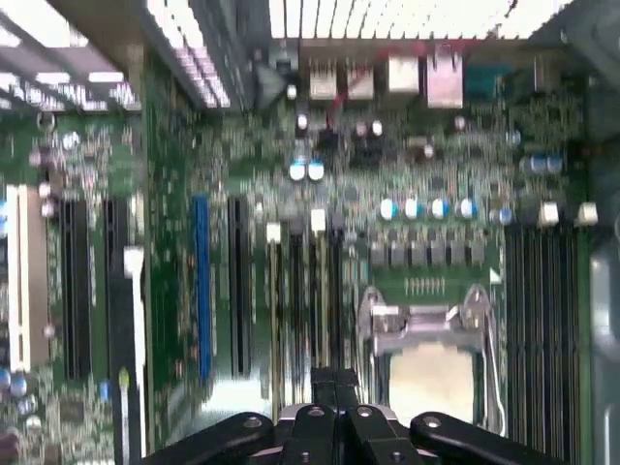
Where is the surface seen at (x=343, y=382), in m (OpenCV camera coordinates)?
(0.013, 0.056, 0.147)

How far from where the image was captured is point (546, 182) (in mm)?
203

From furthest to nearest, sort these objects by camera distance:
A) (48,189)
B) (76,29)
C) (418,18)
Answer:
(48,189) > (418,18) > (76,29)

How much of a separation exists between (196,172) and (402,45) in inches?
4.52

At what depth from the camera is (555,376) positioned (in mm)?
201

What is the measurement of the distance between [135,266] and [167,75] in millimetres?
73

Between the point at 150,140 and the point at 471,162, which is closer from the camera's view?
the point at 150,140

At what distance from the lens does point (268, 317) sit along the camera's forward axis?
0.197 meters

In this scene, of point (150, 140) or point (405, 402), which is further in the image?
point (405, 402)

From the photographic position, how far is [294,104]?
0.196 metres

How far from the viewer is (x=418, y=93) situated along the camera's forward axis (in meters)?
0.177

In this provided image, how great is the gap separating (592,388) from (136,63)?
264 millimetres

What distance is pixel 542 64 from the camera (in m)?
0.178

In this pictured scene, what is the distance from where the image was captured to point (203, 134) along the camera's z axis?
0.196 metres

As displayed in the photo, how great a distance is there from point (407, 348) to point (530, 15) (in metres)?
0.155

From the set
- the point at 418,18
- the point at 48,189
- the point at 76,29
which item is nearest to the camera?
the point at 76,29

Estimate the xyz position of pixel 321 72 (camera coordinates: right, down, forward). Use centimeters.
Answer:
(0.5, -7.9, 18.2)

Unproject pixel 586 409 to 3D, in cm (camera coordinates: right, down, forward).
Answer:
(14.8, 9.2, 20.3)

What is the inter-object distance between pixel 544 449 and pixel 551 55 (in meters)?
0.199

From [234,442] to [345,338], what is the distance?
0.106 meters

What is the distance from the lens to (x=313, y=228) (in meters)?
0.181

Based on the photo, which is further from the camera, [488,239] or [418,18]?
[488,239]

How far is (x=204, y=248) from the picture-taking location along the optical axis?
0.630ft
